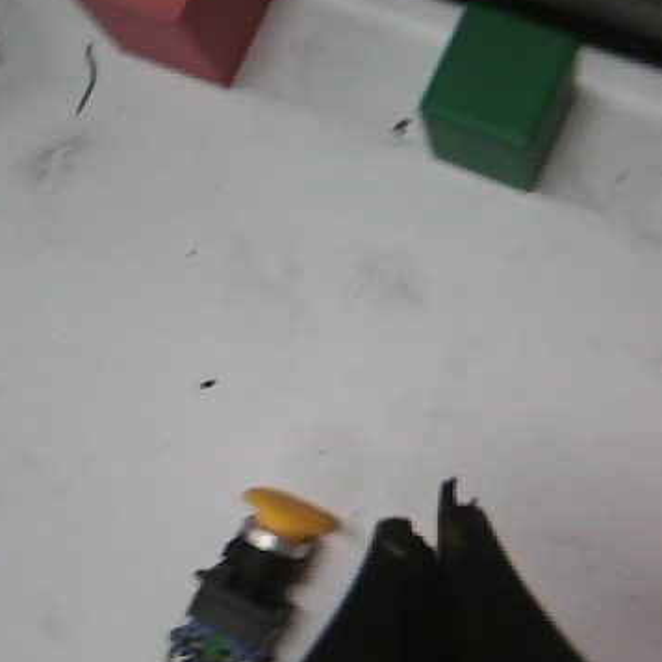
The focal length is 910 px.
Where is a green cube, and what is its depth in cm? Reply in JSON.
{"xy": [503, 84], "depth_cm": 34.9}
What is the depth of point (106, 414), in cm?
40.1
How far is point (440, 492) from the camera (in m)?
0.363
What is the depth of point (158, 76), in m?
0.428
